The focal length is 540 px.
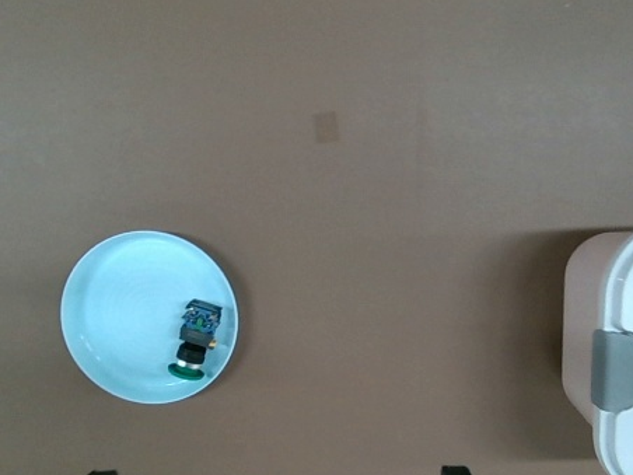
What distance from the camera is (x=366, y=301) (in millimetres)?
572

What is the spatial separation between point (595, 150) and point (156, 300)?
1.577 feet

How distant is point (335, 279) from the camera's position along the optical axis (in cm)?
57.1

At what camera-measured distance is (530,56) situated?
547 millimetres

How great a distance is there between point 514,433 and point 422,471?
0.110 meters

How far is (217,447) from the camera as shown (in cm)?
59.0

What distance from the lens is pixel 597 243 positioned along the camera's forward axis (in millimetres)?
499

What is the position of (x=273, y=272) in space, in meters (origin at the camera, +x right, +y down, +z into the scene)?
(-0.045, 0.037, 0.571)

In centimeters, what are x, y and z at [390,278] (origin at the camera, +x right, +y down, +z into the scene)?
(7.7, 4.3, 57.0)

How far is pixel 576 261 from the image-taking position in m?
0.523

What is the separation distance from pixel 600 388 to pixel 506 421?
0.179 meters

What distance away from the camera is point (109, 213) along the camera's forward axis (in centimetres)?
56.8

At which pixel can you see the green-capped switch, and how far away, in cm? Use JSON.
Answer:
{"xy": [195, 336], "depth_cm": 54.7}

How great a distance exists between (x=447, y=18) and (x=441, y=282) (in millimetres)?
263

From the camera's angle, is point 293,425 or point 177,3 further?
point 293,425

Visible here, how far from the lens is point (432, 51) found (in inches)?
21.58

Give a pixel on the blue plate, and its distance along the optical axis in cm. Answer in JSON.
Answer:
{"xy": [111, 303], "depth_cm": 57.6}
